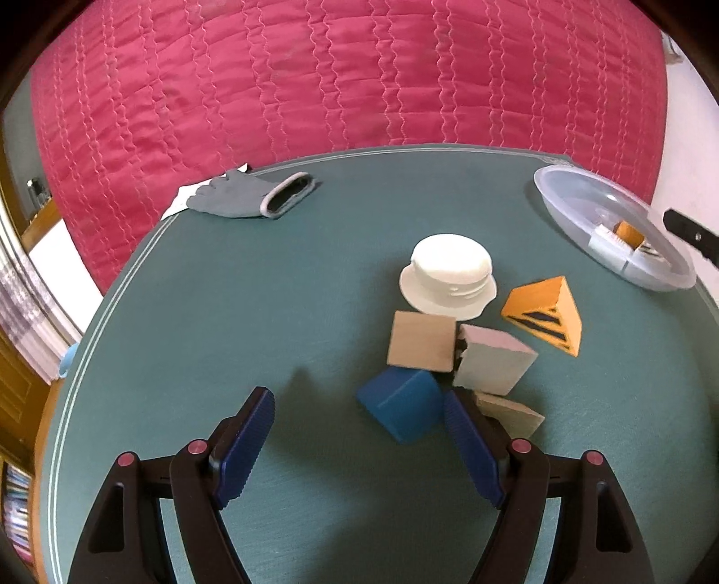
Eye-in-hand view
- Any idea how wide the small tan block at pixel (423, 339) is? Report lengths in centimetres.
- About 3.0 centimetres.
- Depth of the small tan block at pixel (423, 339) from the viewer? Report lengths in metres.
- About 0.122 metres from the camera.
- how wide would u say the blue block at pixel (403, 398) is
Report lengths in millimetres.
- I'd put it at 30 millimetres.
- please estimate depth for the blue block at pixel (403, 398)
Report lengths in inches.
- It's 4.4 inches away.
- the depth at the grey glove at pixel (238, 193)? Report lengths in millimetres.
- Looks like 288 millimetres.
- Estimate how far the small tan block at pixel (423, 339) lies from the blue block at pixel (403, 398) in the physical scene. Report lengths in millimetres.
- I get 28 millimetres.
